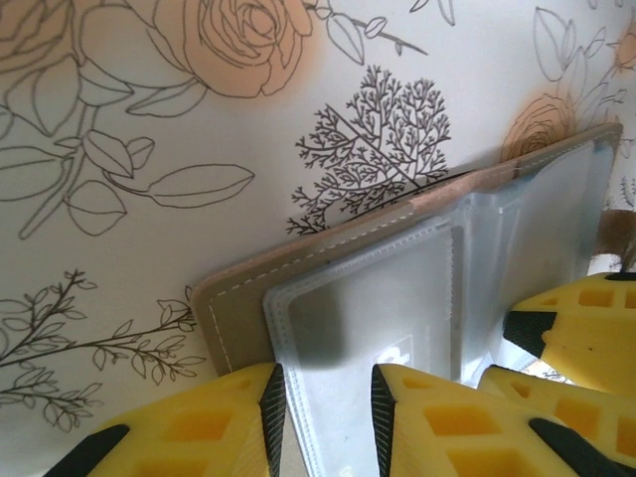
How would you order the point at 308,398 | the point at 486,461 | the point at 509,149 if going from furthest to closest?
the point at 509,149 → the point at 308,398 → the point at 486,461

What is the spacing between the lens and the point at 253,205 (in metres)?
0.083

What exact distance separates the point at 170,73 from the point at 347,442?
4.10 inches

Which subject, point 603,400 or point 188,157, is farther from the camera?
point 603,400

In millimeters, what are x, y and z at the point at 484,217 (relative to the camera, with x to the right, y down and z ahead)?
(47, -6, 112)

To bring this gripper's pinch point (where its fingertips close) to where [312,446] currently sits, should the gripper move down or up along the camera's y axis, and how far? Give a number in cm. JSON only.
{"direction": "down", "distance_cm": 2.3}

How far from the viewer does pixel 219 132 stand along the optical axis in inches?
2.90

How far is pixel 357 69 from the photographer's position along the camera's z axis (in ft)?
0.275

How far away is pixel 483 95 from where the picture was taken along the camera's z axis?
0.106 meters

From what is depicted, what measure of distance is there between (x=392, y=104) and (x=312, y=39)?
0.025 m

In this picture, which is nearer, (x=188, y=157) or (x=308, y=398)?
(x=188, y=157)

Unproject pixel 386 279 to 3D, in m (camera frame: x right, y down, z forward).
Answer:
(0.016, 0.010, 0.099)

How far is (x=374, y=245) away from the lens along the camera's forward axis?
0.313ft

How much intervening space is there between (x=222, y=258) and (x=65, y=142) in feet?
0.116

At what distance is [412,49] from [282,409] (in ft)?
0.296

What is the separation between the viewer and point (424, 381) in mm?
78

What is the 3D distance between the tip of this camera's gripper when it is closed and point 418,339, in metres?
0.034

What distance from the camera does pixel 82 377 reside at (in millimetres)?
76

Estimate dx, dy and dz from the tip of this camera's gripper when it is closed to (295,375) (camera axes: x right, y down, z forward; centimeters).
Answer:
(-0.8, -0.1, 0.1)

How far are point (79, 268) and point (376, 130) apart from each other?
0.225 feet

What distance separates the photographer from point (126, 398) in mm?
83

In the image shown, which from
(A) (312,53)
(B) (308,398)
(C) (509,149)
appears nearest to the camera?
(A) (312,53)

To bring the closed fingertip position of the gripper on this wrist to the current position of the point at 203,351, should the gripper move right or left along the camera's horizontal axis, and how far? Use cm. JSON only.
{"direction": "left", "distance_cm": 2.9}

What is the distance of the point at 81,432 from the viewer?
8.0 centimetres

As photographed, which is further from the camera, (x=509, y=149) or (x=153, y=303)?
(x=509, y=149)

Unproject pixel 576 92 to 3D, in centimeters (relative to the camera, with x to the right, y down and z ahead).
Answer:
(8.6, -4.9, 12.9)

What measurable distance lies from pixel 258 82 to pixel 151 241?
0.121 feet
